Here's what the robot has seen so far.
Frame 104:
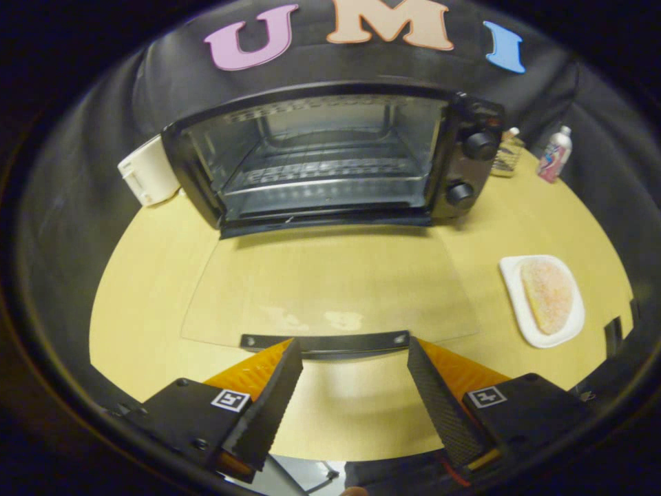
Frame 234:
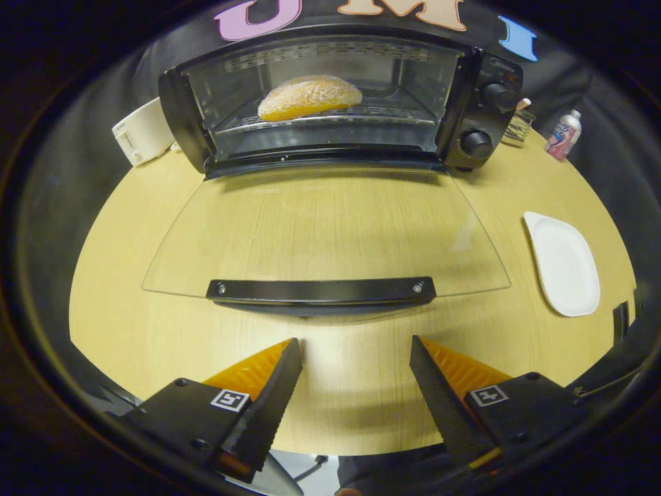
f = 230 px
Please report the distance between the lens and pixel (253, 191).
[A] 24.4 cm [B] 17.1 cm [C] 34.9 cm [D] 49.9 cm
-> [A]
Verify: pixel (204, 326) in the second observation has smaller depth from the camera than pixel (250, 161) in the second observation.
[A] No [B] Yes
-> [B]
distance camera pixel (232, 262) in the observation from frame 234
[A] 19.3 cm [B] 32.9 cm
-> [A]
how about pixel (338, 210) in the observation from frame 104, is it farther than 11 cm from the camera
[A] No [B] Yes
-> [B]
